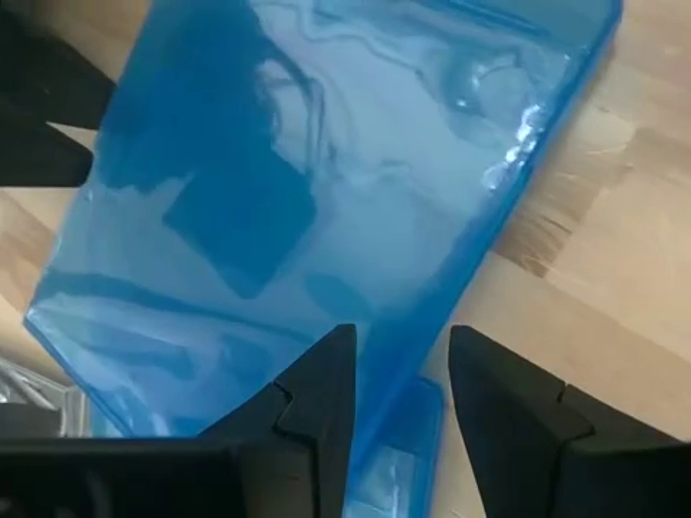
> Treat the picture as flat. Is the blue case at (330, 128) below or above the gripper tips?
above
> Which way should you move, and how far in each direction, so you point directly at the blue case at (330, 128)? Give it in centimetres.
left by 1.9 cm and up by 4.4 cm
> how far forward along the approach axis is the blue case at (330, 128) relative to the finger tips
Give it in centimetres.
5.0 cm
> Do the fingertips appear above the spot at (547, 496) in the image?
yes
